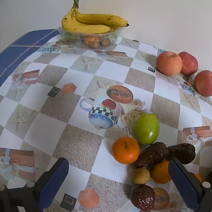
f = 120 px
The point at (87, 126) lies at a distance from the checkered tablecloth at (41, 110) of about 9.8 centimetres.
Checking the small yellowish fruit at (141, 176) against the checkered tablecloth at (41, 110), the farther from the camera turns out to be the checkered tablecloth.
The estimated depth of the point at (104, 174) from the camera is 15.6 centimetres.
